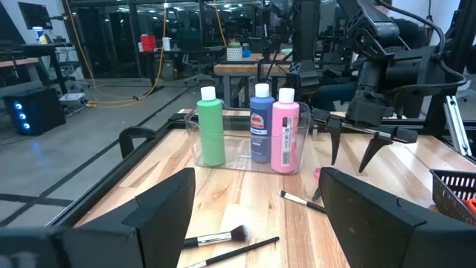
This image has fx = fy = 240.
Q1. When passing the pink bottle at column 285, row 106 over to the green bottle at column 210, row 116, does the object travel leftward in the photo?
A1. yes

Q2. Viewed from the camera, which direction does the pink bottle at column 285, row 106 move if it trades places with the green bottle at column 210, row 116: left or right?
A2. left

